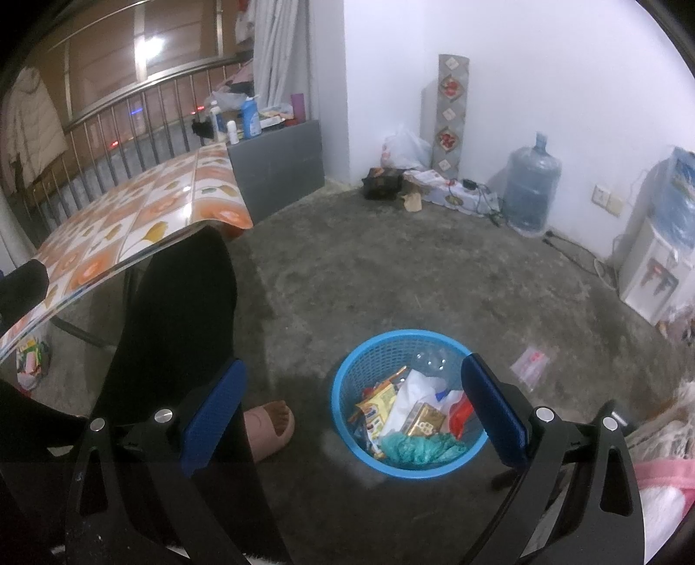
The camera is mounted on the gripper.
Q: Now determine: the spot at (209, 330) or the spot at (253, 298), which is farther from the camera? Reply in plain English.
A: When the spot at (209, 330) and the spot at (253, 298) are compared by camera distance, the farther is the spot at (253, 298).
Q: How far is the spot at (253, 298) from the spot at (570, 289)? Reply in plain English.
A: A string stretched from the spot at (253, 298) to the spot at (570, 289) would measure 1.069 meters.
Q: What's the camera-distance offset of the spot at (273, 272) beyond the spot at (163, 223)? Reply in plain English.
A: The camera's distance to the spot at (273, 272) is greater than its distance to the spot at (163, 223) by 0.617 meters.
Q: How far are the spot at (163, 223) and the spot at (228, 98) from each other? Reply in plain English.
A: The spot at (228, 98) lies at a distance from the spot at (163, 223) of about 1.517 meters.
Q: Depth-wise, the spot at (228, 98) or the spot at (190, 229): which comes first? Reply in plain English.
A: Comparing the spot at (228, 98) with the spot at (190, 229), the nearer to the camera is the spot at (190, 229).
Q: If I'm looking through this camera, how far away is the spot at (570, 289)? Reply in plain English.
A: The camera depth at the spot at (570, 289) is 0.720 meters.
